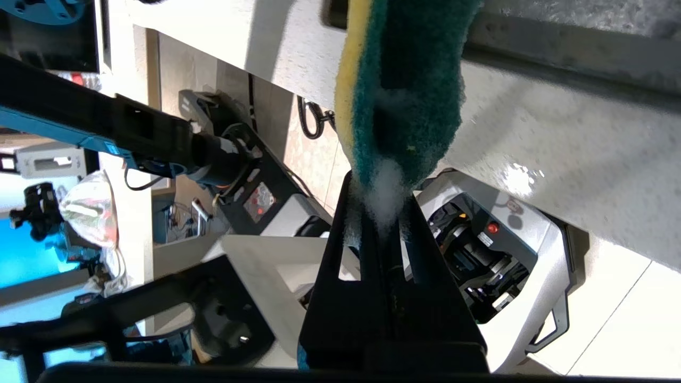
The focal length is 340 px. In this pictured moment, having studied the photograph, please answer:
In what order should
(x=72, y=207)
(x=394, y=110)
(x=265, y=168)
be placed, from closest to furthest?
(x=394, y=110) → (x=265, y=168) → (x=72, y=207)

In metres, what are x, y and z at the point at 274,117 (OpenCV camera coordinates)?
(-0.393, -0.423, 1.961)

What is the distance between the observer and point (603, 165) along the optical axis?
26.0cm

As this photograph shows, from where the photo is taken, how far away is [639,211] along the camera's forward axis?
0.249m

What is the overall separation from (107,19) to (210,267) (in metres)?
1.180

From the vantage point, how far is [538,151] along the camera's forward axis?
0.952ft

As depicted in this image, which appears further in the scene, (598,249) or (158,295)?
(598,249)

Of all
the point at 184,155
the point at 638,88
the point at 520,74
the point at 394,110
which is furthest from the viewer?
the point at 184,155

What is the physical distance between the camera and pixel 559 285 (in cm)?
85.8

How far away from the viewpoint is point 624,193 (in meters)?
0.253

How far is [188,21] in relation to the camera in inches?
28.12

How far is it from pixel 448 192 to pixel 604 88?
794 mm

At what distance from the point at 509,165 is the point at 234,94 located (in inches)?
84.34

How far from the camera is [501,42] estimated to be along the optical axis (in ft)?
0.982

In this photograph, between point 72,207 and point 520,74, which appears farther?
point 72,207

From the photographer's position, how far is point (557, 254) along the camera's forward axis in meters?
0.843

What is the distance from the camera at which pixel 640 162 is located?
0.244 m

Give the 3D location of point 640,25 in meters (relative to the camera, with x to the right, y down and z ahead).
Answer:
(0.207, -0.115, 0.237)

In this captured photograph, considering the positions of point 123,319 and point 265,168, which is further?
point 265,168

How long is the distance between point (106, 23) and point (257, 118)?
1.015 m

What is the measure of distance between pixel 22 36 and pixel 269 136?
1.139m

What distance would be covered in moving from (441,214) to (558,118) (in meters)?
0.808

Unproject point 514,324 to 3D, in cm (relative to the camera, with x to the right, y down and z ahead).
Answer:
(46.6, 36.1, 92.9)
